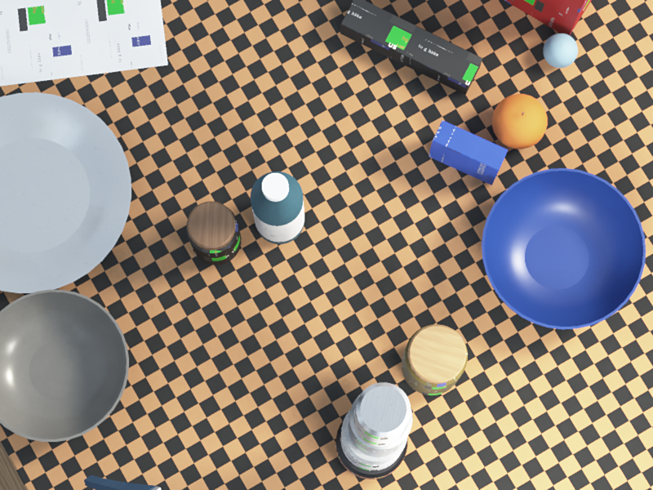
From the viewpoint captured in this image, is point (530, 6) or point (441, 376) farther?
point (530, 6)

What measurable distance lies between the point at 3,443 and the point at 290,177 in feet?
1.557

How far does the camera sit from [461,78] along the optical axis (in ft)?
6.788

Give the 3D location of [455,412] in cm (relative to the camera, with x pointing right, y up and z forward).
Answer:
(15.5, -20.1, 203.1)

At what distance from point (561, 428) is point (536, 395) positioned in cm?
4.9

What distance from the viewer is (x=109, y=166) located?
2.075 m

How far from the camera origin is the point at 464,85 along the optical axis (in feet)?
6.791

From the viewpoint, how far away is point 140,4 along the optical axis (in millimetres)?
2130

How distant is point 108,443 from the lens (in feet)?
6.641

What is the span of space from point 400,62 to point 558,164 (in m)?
0.235

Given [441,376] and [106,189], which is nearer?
[441,376]

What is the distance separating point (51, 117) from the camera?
2088 mm

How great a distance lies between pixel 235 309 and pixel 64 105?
330 mm

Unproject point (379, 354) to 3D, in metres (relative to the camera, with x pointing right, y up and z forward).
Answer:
(0.064, -0.133, 2.044)

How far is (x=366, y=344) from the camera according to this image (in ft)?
6.716

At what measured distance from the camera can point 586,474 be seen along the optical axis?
201.7 cm

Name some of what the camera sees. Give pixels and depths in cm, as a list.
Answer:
- bowl (563,248): 206.5 cm
- box (467,152): 201.1 cm

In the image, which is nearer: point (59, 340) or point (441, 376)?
point (441, 376)
